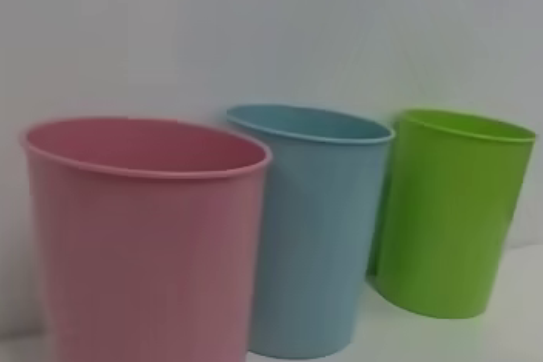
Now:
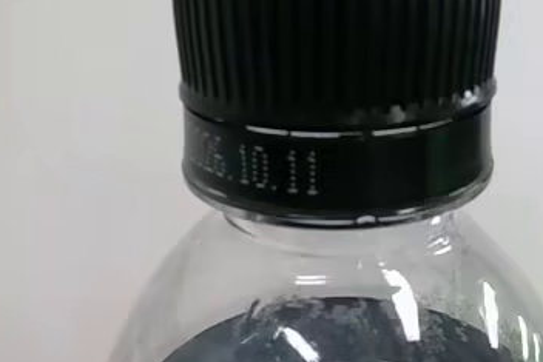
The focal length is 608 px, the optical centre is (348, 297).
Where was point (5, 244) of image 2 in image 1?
out of view
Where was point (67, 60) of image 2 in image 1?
out of view
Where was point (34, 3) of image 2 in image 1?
out of view
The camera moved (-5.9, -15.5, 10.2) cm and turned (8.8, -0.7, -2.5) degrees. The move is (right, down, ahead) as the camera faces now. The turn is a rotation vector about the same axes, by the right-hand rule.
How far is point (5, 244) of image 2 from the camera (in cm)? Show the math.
Same point in image 1: out of view, so can't triangulate
Depth by eye ≈ 37.1 cm
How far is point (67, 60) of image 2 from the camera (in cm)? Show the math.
Same point in image 1: out of view, so can't triangulate
Depth by eye ≈ 35.6 cm
